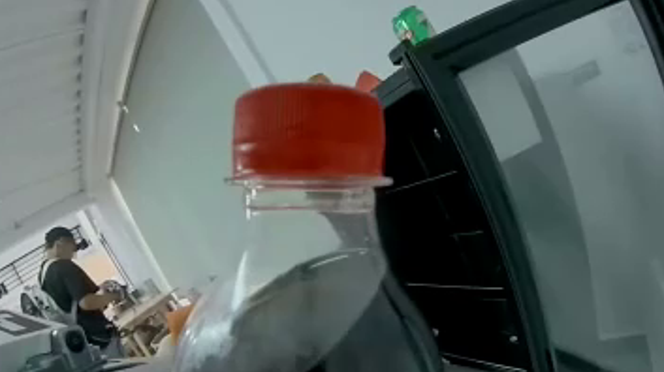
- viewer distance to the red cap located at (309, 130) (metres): 0.072
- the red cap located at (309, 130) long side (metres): 0.045
